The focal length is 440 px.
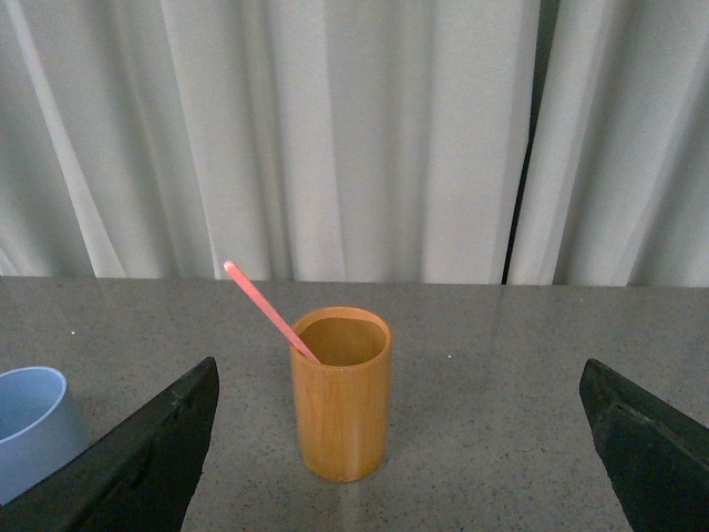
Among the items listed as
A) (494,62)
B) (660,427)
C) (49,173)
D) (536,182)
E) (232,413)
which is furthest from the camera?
(49,173)

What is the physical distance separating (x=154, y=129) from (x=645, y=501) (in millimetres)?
664

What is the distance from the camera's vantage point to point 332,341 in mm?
385

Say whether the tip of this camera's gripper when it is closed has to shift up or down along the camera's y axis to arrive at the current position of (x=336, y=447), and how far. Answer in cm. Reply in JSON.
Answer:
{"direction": "down", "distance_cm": 11.6}

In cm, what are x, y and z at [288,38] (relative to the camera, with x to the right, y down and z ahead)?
(-7.5, -26.1, 49.0)

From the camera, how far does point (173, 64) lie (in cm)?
50.1

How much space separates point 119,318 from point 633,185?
69.7cm

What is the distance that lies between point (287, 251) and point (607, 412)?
0.61 metres

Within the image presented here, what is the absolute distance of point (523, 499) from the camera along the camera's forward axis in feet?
1.17

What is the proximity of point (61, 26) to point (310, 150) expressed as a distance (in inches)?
12.09

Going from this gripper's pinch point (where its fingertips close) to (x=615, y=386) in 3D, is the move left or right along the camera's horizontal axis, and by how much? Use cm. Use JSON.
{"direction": "right", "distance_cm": 4.4}

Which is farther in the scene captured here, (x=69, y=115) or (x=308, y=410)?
(x=69, y=115)

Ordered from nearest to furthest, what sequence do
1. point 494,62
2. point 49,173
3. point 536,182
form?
point 494,62 → point 536,182 → point 49,173

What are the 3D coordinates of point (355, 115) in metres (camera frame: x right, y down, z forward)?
(0.000, -0.187, 0.527)

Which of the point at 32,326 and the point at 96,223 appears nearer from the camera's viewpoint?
the point at 32,326

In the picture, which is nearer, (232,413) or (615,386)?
(615,386)

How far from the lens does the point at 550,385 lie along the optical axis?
18.41 inches

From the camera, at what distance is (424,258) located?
25.26 inches

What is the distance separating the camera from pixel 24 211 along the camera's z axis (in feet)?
2.11

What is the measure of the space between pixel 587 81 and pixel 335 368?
43.5 centimetres

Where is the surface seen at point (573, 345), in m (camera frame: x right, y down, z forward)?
(0.261, 0.088, 0.526)

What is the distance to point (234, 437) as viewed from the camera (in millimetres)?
415

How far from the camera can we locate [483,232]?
0.60 metres

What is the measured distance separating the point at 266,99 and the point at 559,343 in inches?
18.69

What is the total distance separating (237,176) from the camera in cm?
58.3

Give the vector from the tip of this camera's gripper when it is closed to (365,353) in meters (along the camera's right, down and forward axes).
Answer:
(0.001, 0.048, 0.286)

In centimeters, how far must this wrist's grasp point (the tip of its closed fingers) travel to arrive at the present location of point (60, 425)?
32.7
